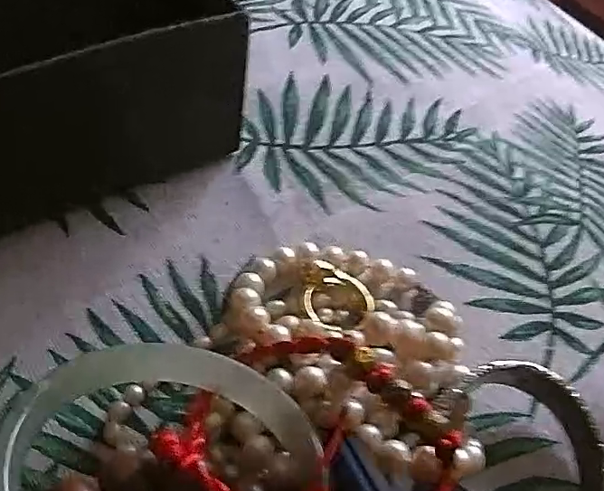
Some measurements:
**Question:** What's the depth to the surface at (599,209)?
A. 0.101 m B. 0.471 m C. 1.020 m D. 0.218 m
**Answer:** D.

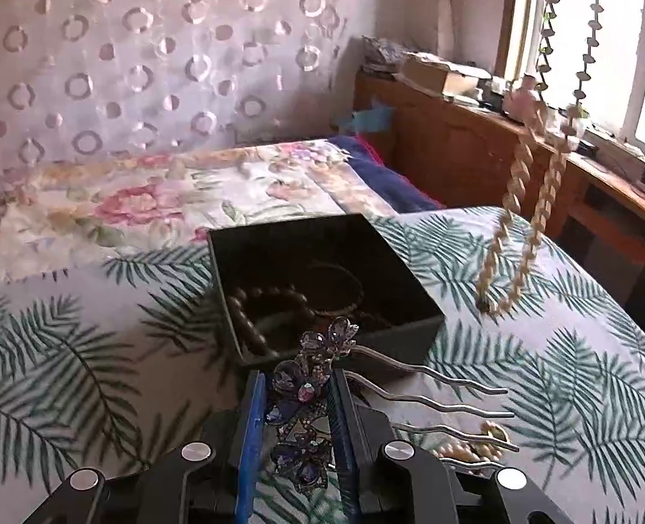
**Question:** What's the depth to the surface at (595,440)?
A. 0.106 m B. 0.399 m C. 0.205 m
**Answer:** C.

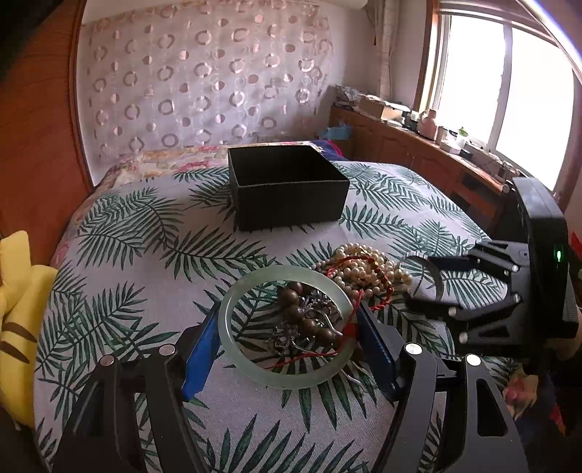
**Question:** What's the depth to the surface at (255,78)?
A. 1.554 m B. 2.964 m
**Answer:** A.

